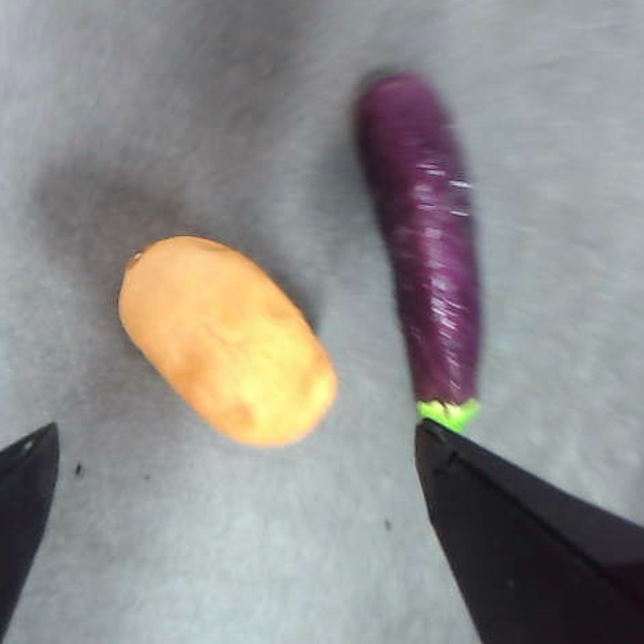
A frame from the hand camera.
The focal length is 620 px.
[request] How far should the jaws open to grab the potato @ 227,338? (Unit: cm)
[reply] ~5.5cm
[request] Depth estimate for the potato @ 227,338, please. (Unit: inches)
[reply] ~8.6in
